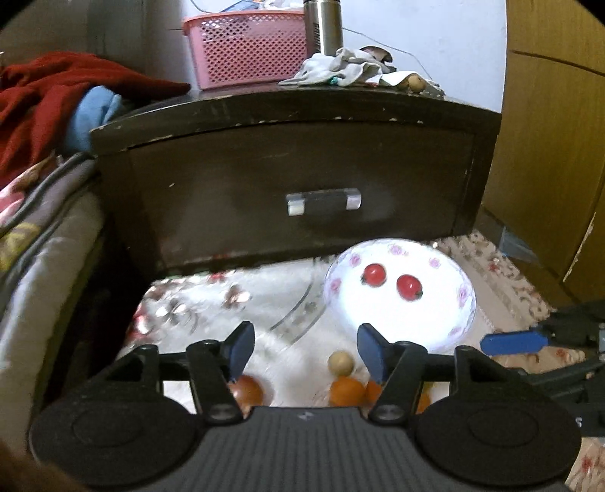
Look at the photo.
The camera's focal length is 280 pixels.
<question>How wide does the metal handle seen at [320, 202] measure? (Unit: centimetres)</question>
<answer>Something like 3.0 centimetres.</answer>
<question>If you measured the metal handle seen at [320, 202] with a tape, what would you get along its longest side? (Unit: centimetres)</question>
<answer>It's 9.1 centimetres long.</answer>
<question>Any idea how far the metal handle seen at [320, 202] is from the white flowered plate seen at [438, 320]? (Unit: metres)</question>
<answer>Around 0.197 metres.</answer>
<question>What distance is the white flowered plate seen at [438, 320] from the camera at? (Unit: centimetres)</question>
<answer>The camera is 29.9 centimetres from the white flowered plate seen at [438, 320].</answer>
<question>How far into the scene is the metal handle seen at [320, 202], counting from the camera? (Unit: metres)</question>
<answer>Depth: 0.330 metres.</answer>
